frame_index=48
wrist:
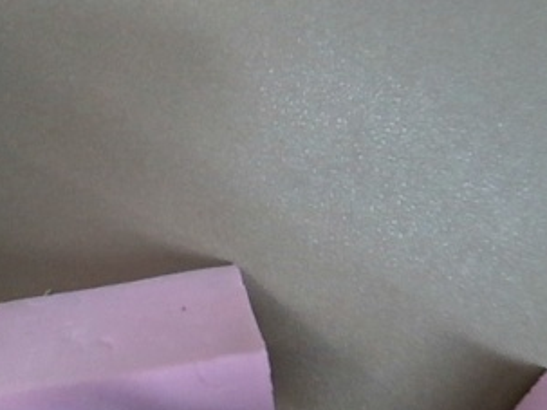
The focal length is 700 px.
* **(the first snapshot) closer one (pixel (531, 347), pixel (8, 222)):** Pixel (8, 222).
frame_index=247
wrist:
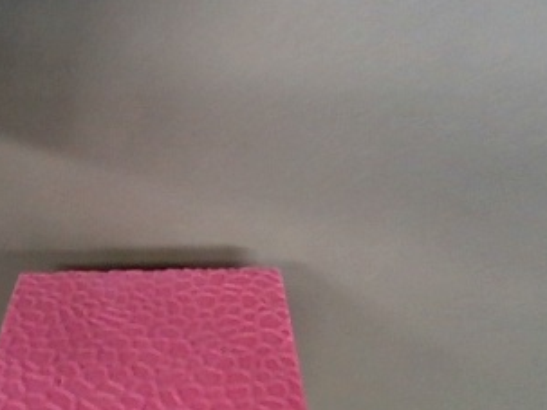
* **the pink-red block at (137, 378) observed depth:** 130 millimetres.
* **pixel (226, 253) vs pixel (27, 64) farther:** Pixel (226, 253).
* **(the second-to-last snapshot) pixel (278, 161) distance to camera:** 178 millimetres.
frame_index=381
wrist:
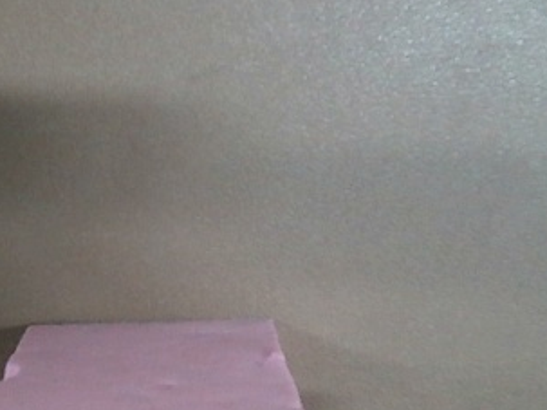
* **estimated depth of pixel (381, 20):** 160 millimetres.
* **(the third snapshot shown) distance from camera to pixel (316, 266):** 168 millimetres.
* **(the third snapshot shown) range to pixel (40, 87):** 153 millimetres.
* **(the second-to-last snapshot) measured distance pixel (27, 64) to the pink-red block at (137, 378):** 71 millimetres.
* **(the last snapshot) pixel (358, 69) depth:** 161 millimetres.
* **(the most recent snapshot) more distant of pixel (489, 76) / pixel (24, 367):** Pixel (489, 76).
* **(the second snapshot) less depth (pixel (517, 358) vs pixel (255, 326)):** Pixel (255, 326).
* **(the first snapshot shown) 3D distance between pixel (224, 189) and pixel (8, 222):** 55 millimetres.
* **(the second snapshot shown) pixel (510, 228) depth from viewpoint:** 180 millimetres.
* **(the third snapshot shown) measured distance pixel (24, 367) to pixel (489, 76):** 121 millimetres.
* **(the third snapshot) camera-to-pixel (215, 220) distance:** 163 millimetres.
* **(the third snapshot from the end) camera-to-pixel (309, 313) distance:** 187 millimetres.
